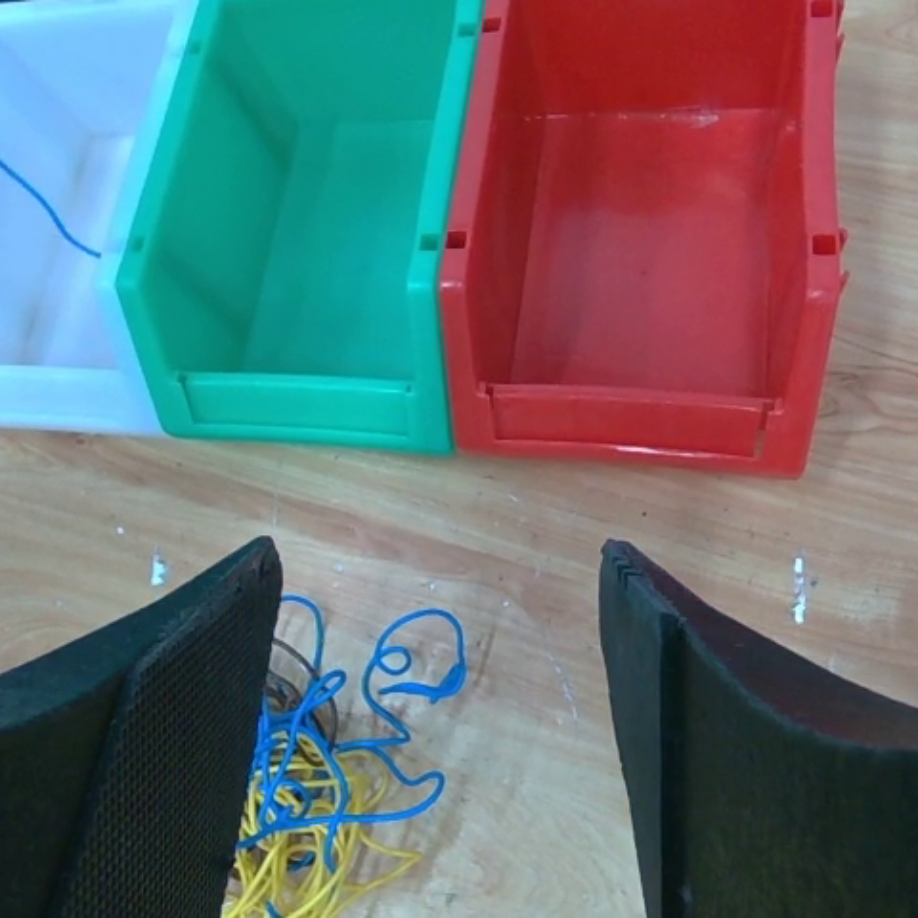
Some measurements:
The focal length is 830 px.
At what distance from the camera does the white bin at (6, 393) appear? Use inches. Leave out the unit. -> 13.5
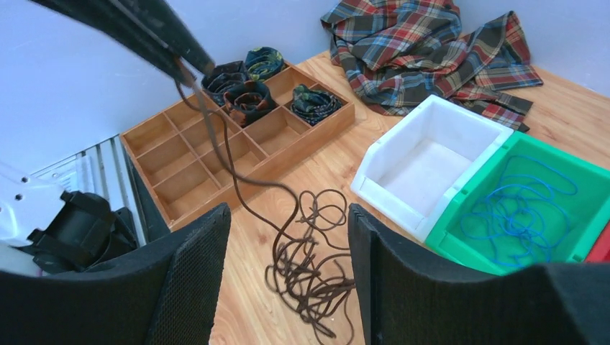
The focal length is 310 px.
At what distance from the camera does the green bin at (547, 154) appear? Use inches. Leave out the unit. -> 14.4
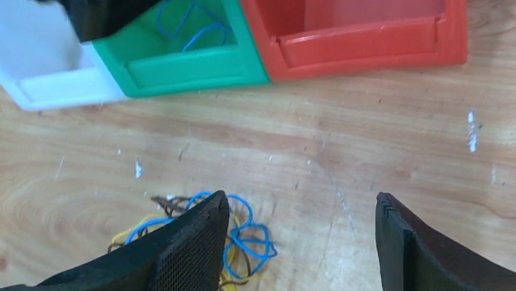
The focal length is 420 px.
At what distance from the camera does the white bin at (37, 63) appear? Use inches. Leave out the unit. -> 14.2
